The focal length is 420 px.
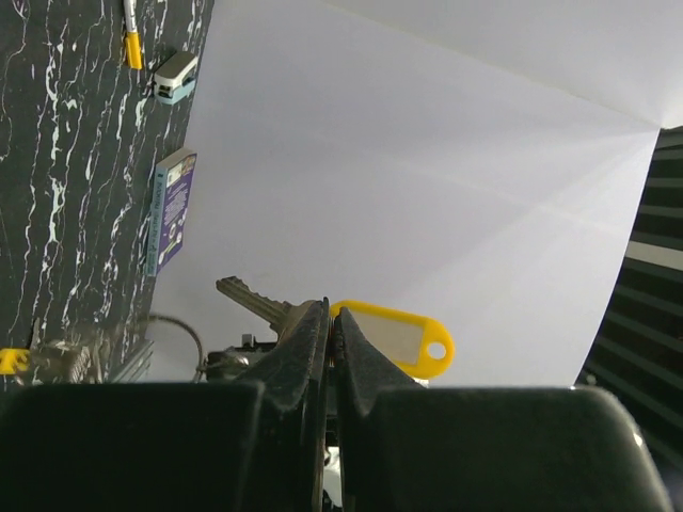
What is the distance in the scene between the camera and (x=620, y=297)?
6.793 feet

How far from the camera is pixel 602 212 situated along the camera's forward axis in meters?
0.895

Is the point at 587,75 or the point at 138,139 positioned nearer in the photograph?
the point at 138,139

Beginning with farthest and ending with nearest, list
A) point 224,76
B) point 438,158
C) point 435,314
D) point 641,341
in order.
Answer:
point 641,341, point 435,314, point 438,158, point 224,76

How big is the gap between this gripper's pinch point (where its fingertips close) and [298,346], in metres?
0.049

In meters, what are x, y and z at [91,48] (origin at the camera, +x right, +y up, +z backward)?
(-0.223, 0.194, -0.380)

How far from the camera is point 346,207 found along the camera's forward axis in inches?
33.66

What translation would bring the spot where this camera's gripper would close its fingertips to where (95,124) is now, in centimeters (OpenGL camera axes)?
(-24.2, 15.7, -27.5)

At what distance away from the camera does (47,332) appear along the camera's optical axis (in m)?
0.432

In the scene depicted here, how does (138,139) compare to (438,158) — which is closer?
(138,139)

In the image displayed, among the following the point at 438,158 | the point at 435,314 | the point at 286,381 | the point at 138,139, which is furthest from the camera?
the point at 435,314

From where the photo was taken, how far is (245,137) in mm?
811

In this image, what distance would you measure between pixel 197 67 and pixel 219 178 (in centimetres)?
20.1

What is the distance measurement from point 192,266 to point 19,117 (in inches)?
21.99

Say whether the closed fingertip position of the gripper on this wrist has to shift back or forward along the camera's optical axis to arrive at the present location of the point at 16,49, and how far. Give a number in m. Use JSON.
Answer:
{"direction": "forward", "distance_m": 0.139}

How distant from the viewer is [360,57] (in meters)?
0.807

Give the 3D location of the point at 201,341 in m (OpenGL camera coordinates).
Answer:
(-0.282, -0.176, -0.889)

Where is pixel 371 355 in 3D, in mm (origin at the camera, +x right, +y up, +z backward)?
(9, -22, -95)

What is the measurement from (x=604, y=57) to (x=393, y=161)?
43.1cm

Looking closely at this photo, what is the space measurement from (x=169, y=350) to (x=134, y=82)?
57.9 cm

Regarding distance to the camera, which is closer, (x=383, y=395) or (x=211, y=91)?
(x=383, y=395)

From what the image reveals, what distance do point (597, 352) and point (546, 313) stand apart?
4.978 feet

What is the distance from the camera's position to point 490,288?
906 millimetres

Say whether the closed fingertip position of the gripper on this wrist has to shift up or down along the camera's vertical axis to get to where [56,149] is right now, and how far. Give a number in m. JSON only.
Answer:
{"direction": "up", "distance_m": 0.115}

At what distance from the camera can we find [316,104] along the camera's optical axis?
0.814m

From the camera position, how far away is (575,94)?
0.852 meters

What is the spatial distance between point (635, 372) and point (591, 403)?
2.393 m
